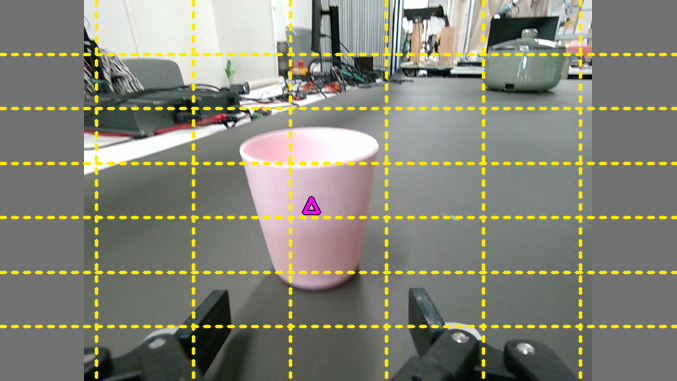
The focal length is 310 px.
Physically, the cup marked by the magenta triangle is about 4.0 inches in length.
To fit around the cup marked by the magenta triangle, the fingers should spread 2.5 inches.
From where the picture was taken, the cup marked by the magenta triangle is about 6.0 inches away.
